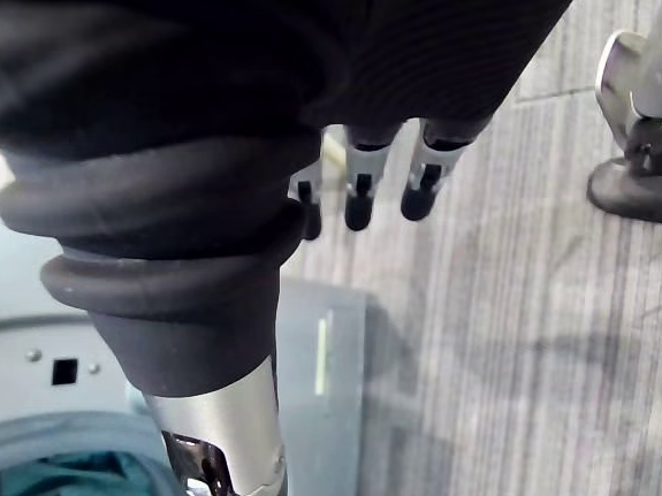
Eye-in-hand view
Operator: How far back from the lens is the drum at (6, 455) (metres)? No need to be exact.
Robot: 0.19 m
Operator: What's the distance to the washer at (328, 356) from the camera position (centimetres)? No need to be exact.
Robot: 49 cm
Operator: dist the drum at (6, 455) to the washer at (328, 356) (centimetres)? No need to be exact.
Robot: 35 cm
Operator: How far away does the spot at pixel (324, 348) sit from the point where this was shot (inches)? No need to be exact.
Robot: 19 in
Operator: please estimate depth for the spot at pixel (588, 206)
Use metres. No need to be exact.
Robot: 0.45 m
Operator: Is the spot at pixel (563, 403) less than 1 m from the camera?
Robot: Yes
